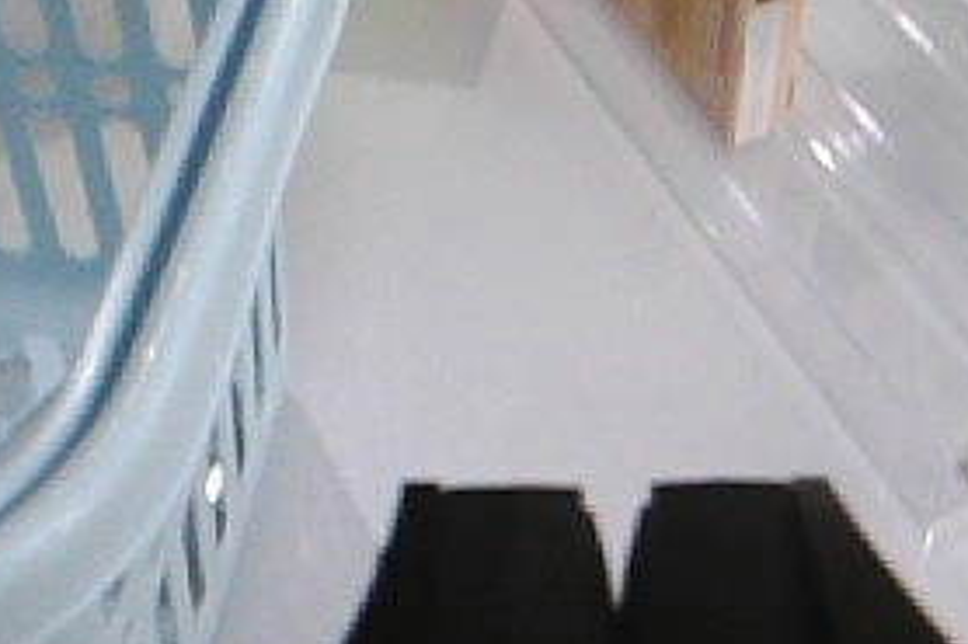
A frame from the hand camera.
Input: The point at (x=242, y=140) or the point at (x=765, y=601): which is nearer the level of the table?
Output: The point at (x=242, y=140)
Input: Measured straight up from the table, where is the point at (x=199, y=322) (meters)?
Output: 0.181 m
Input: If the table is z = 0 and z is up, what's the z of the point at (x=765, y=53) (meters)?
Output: 0.045 m
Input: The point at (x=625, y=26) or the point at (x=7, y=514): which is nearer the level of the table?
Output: The point at (x=625, y=26)
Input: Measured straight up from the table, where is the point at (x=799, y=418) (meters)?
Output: 0.000 m
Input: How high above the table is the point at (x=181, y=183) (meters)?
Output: 0.183 m
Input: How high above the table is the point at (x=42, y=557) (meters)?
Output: 0.181 m
